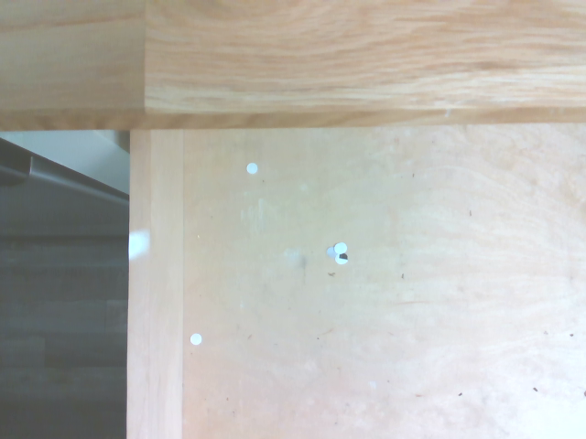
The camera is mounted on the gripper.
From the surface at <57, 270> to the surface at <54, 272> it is 0.5 centimetres.
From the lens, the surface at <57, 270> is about 81.9 centimetres away.
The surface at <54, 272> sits 81.8 centimetres from the camera.
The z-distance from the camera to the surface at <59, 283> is 82.2 centimetres.
